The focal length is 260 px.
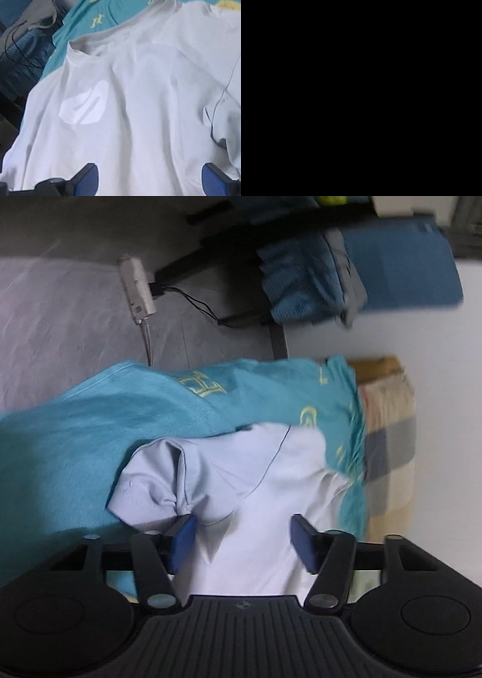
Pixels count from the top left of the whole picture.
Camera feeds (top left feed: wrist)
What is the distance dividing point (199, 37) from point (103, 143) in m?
0.198

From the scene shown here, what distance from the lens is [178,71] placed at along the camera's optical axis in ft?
0.994

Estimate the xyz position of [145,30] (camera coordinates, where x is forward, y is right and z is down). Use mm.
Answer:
(451, 42, -117)

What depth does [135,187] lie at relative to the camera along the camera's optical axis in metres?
0.252

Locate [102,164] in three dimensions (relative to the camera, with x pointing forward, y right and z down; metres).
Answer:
(0.296, -0.021, 0.075)

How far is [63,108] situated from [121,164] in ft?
0.589

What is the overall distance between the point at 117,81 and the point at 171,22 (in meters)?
0.136

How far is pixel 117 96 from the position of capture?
1.187 ft

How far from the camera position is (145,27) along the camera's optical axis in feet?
1.509

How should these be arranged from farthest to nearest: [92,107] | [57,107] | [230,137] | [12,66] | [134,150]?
[12,66] → [57,107] → [92,107] → [134,150] → [230,137]

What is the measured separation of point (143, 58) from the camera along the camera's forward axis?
0.391 meters

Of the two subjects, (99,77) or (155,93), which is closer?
(155,93)

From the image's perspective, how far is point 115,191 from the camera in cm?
25.4

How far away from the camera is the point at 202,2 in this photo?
41.6 centimetres

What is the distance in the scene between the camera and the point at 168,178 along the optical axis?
9.32 inches

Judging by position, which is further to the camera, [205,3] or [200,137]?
[205,3]

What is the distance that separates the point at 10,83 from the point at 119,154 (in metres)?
1.020
